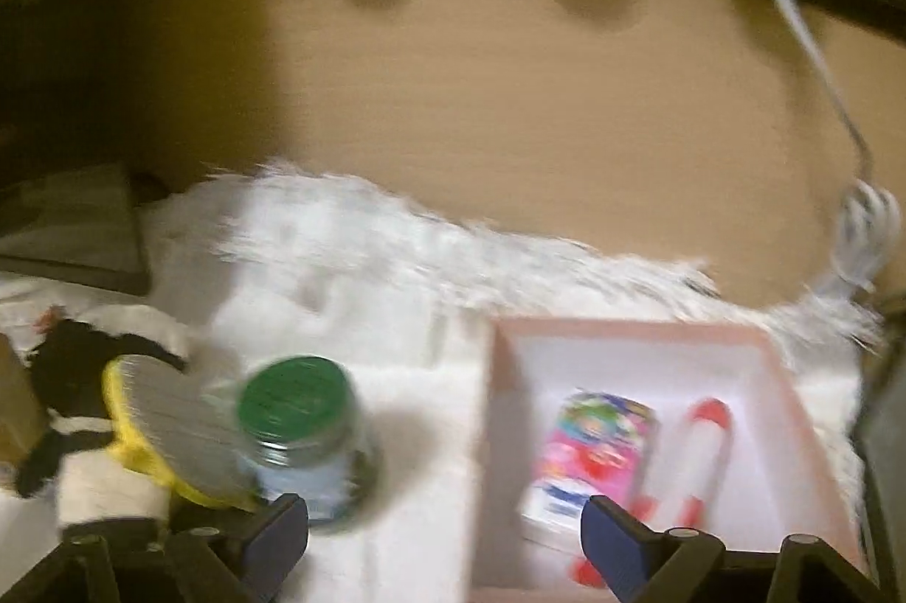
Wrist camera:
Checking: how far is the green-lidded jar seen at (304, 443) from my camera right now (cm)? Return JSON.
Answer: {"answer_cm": 26.4}
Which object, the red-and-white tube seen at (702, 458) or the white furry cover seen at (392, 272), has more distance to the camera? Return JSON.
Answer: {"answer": "white furry cover"}
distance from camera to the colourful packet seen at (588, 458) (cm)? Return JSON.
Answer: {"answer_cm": 31.0}
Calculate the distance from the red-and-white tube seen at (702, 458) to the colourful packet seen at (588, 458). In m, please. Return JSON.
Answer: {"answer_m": 0.076}
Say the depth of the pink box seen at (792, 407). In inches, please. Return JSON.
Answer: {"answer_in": 11.3}
